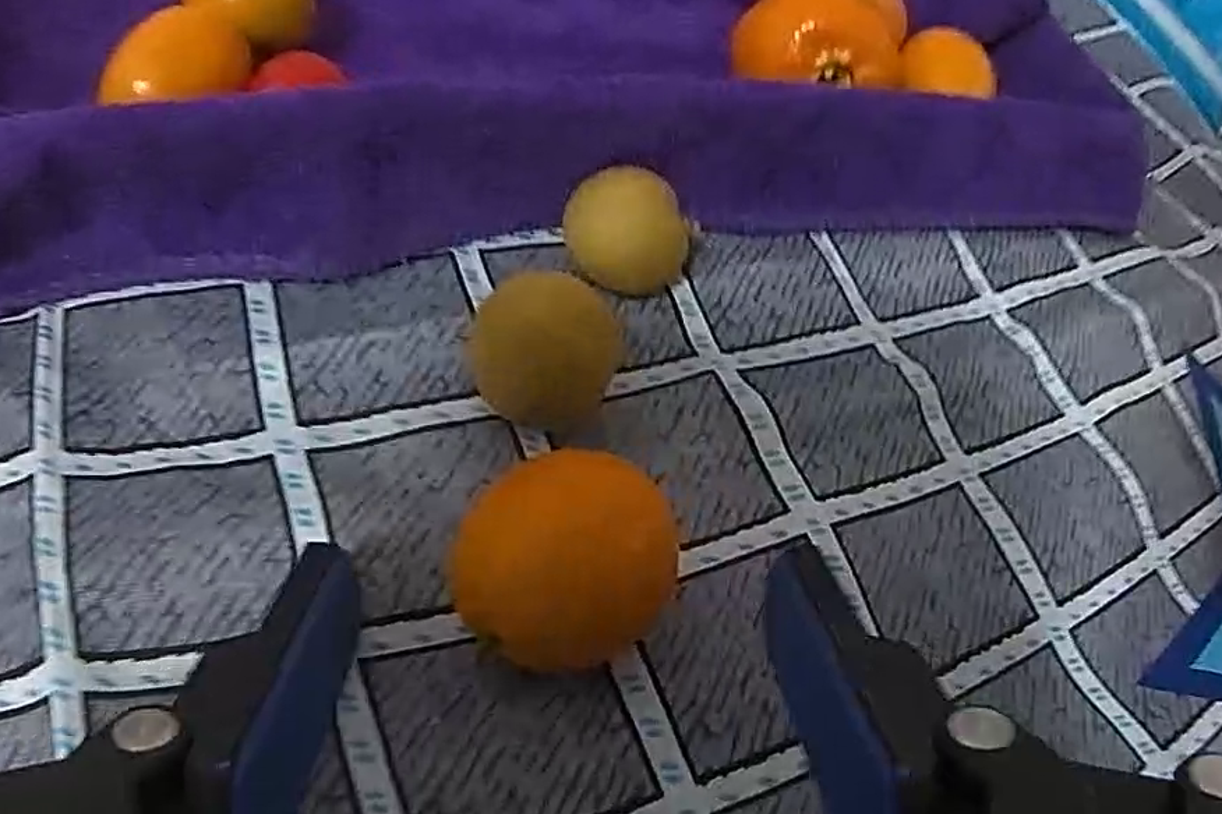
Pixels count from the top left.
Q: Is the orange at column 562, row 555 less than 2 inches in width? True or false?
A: true
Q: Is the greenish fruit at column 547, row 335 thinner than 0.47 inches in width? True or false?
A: false
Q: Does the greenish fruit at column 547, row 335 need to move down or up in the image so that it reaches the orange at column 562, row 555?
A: down
